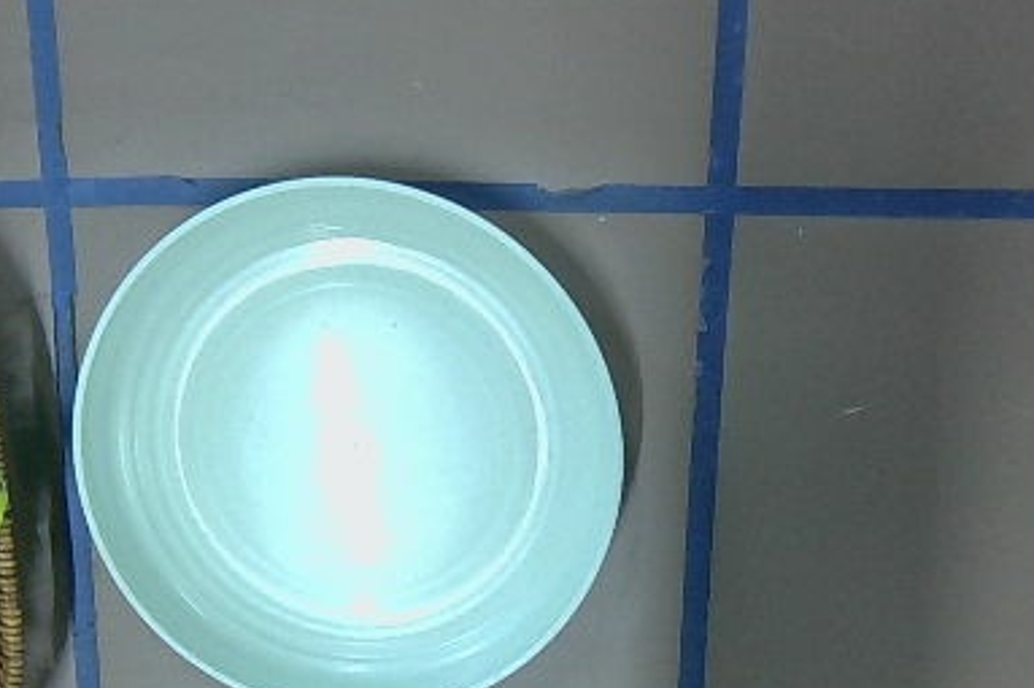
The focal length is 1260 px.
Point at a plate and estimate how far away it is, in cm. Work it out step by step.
Location: (349, 430)
Edges: (74, 447), (622, 447)
Size in pixels = 622 - 74 = 548 px
Real size ~ 19.7 cm
Depth = focal length * real size / size in pixels = 1260 * 19.7 / 548 = 45.3 cm
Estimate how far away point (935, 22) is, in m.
0.418
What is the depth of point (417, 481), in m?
0.466
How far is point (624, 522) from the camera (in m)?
0.470
